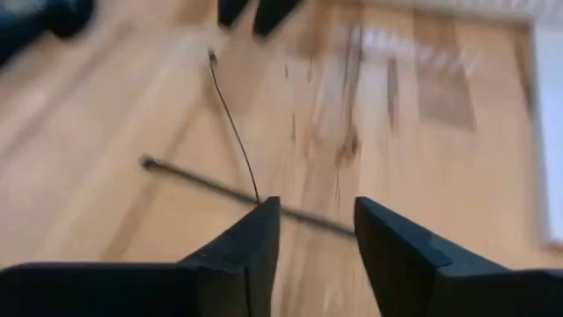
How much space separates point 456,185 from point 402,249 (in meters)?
0.159

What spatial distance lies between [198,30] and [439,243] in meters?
0.308

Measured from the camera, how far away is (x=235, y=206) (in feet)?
0.612

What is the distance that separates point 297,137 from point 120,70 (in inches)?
7.05

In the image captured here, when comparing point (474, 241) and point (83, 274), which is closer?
point (83, 274)

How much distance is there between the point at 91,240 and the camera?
0.562 ft

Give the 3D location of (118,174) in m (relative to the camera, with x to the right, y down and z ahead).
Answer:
(-0.116, 0.010, 0.198)

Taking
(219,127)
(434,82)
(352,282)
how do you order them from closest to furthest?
(352,282), (219,127), (434,82)

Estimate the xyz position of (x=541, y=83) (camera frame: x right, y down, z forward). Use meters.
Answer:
(0.225, -0.068, 0.246)

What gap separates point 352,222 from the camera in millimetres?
182

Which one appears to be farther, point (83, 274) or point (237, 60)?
point (237, 60)

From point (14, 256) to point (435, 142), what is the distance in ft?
0.946

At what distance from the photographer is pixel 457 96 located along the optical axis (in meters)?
0.246

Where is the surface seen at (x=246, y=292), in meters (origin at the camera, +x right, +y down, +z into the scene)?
(-0.008, 0.028, 0.060)

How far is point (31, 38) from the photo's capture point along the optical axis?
0.935ft

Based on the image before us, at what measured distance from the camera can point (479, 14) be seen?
0.985ft

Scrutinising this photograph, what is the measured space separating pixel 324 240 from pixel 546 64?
270 millimetres

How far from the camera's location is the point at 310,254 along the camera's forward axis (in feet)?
0.558

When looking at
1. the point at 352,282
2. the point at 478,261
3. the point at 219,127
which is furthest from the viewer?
the point at 219,127

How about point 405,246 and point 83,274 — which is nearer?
point 83,274

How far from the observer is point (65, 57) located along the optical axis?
0.270 metres

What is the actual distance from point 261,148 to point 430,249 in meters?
0.160

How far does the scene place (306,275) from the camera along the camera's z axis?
0.536 feet
